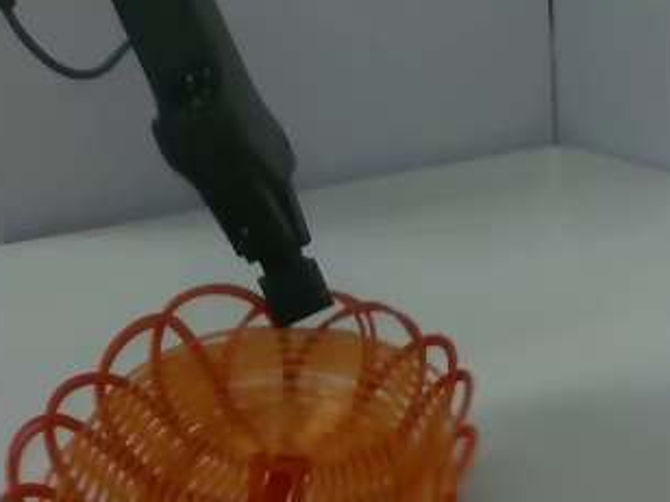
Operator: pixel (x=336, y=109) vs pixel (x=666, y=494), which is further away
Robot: Pixel (x=336, y=109).
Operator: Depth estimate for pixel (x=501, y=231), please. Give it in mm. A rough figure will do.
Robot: 751 millimeters.
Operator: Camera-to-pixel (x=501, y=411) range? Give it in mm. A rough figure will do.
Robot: 496 millimeters.
